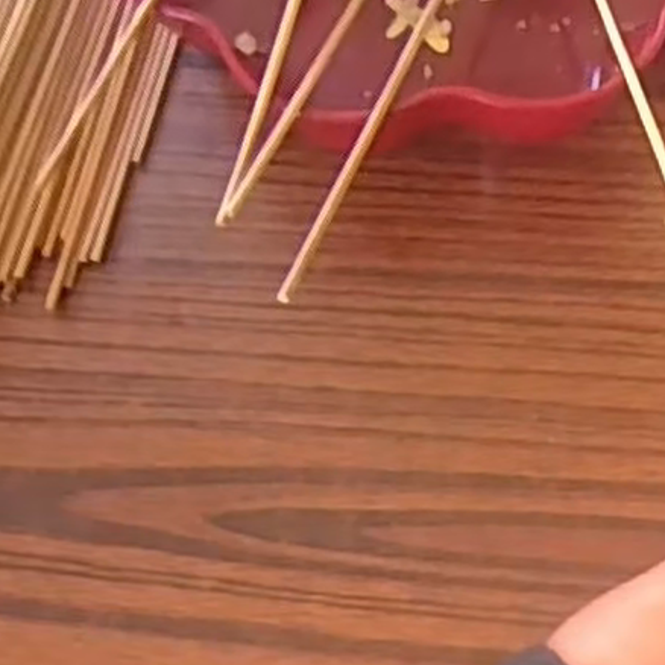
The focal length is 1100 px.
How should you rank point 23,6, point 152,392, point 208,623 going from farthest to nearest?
point 23,6 → point 152,392 → point 208,623

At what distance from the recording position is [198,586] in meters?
0.310

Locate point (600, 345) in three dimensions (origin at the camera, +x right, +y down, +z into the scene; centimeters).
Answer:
(8.0, 0.4, 32.0)

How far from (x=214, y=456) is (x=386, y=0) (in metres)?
0.166

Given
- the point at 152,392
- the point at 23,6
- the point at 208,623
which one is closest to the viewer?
the point at 208,623

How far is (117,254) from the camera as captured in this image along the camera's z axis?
35.6 cm

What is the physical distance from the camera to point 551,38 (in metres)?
0.361

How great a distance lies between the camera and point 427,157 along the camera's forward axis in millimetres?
353

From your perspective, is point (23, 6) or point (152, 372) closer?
point (152, 372)

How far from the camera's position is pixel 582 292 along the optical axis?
1.076ft

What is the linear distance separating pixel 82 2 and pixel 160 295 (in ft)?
0.369

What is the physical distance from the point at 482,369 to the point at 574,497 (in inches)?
1.84

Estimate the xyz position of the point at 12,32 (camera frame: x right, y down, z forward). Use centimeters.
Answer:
(-10.5, -10.0, 38.6)

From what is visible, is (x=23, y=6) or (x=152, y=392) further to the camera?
(x=23, y=6)

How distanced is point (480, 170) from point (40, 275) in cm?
14.1

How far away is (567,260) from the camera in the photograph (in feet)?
1.094

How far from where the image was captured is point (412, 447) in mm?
316

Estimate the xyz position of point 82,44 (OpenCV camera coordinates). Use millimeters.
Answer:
(-82, -96, 384)

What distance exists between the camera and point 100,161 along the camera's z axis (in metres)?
0.368

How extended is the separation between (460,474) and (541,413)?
0.030 meters

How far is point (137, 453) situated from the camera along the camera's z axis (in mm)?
329

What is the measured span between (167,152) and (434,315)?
0.107 metres
